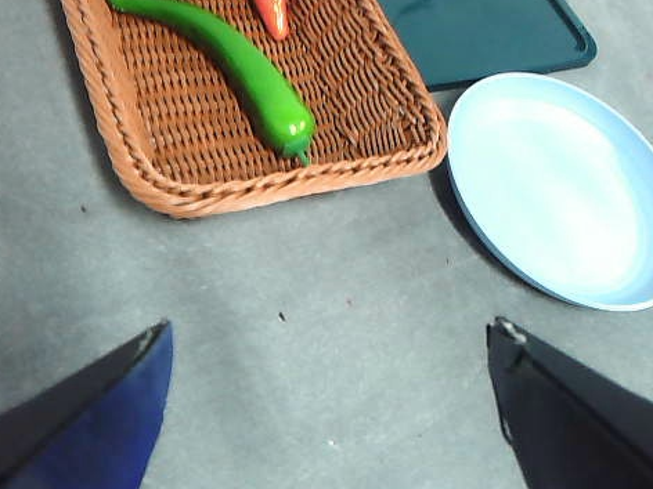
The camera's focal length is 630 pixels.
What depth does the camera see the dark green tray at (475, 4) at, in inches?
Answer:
Its depth is about 21.4 in.
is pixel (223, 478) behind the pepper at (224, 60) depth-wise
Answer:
No.
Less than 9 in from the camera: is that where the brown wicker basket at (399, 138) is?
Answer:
No.
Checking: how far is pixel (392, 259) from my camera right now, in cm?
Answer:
39.3 cm from the camera.
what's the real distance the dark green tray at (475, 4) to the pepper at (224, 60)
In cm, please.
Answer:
Straight line: 27.1 cm.
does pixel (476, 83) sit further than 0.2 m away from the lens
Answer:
Yes.
